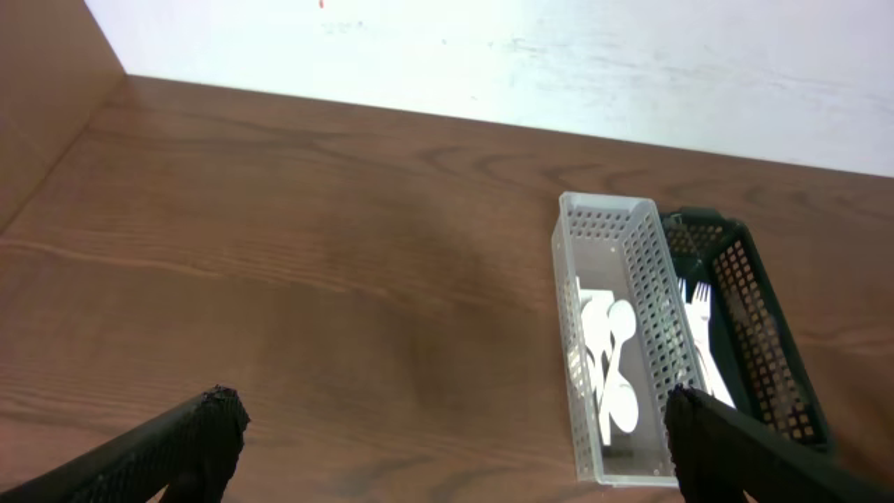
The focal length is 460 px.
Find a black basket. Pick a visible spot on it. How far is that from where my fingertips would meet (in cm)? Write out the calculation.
Where the fingertips would meet: pixel (445, 412), depth: about 9.5 cm
Black basket: pixel (715, 256), depth: about 61.9 cm
Forward = object depth - fingertip depth = 61.9 - 9.5 = 52.4 cm
Right of the fingertips: about 36.7 cm
Down from the fingertips: about -2.8 cm
Straight-line distance = sqrt(forward^2 + right^2 + down^2) = sqrt(52.4^2 + 36.7^2 + (-2.8)^2) = 64.0 cm
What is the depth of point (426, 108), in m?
0.762
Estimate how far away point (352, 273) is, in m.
0.596
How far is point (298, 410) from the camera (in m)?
0.500
